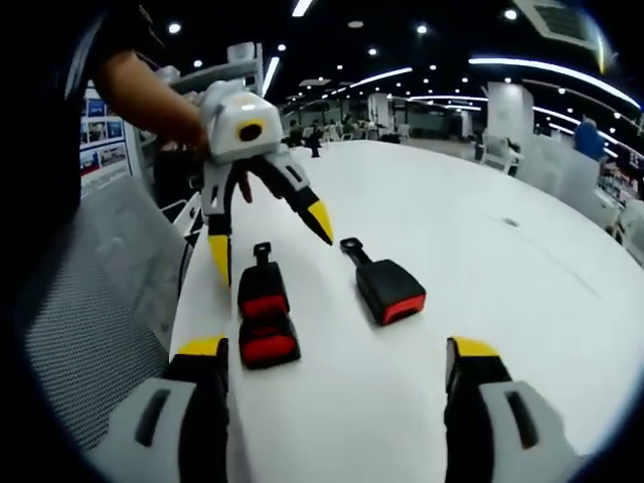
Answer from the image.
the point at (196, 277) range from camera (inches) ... 10.5
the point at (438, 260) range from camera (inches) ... 10.4
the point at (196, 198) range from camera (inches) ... 31.3
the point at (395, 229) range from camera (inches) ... 13.3
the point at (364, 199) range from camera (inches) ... 17.9
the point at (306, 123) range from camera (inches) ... 221.0
